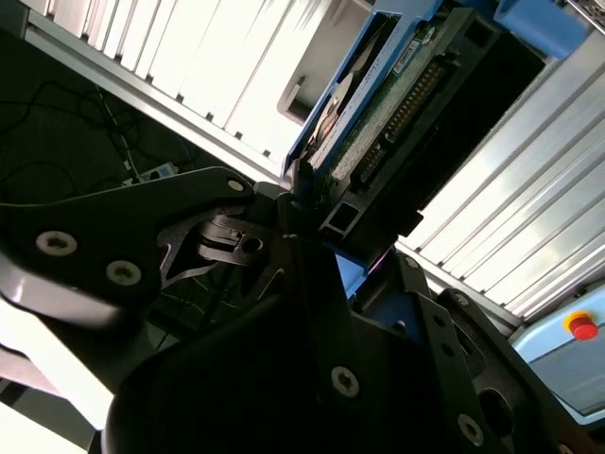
Query: Taking 20cm as the threshold, is the green circuit board at (406,96) beyond it from the camera?
Result: nope
Query: Relative to the camera, is the spot at pixel (542,130) nearer than the spot at pixel (95,136)?
Result: yep
Query: how far is it the green circuit board at (406,96) to the spot at pixel (335,14)
Answer in centimeters. Reply in plain English.
Result: It's about 30.7cm.
Query: How far away from the viewer does the spot at pixel (247,203) sit in centimeters? Reply in plain English.
Result: Roughly 11.2cm from the viewpoint.
Query: Report the depth value at the spot at pixel (278,81). Answer in centimeters. Reply in plain English.
Result: The depth is 41.8cm.
Query: between the spot at pixel (335,14) and the spot at pixel (365,187) which is further from camera
Reply in plain English.
Result: The spot at pixel (335,14), it's more distant.
Query: i need the depth for the spot at pixel (270,303)
Answer in centimeters. Reply in plain English.
Result: The depth is 8.6cm.
